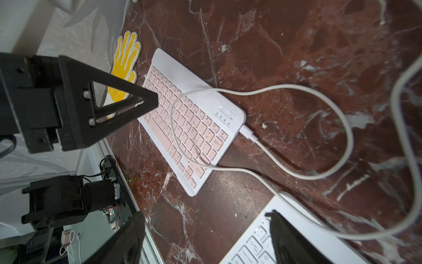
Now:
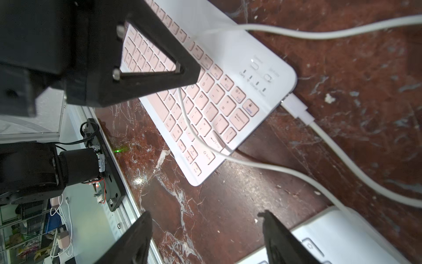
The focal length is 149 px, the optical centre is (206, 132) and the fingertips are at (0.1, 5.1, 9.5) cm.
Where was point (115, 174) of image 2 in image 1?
[128, 200]
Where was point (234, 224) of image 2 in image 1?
[222, 222]
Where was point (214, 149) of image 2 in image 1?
[203, 165]
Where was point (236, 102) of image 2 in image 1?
[214, 132]
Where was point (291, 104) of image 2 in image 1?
[244, 131]
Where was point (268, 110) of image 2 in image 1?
[233, 135]
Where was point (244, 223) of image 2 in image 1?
[228, 219]
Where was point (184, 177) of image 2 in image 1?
[184, 191]
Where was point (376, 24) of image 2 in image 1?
[277, 86]
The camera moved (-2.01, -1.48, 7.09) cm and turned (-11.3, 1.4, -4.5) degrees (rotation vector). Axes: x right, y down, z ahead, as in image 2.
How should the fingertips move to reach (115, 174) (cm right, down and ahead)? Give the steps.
Same point in image 1: (128, 200)
Lens distortion: small, but non-square pixels can throw off triangulation
Depth ~ 29.3 cm
Right of the camera ~ -17.8 cm
Down from the camera ~ 7.7 cm
From the fingertips = (right, down, depth) - fingertips = (-17.8, 7.7, 29.3) - (0.1, 5.1, 9.5) = (-17.9, 2.6, 19.8) cm
Between the fingers? no
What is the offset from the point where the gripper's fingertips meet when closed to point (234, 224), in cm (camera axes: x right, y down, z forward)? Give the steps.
Same point in image 1: (222, 222)
Lens distortion: small
With the camera's turn undone = (222, 222) rotated by (11.3, -1.4, 4.5) degrees = (212, 186)
Disparity in y = 186 - 224 = -38 px
Pixels from centre = 186 - 132 = 54 px
Depth = (focal length * move down - pixels from centre * move ahead) / disparity = (149 * (-1.48) - 54 * 7.09) / (-38) = (-220.52 - 382.86) / (-38) = -603.38 / (-38) = 15.9 cm
Right of the camera ~ 3.0 cm
Down from the camera ~ 9.2 cm
From the fingertips = (right, down, depth) - fingertips = (3.0, 9.2, 15.9) - (0.1, 5.1, 9.5) = (2.9, 4.1, 6.4) cm
Between the fingers? no
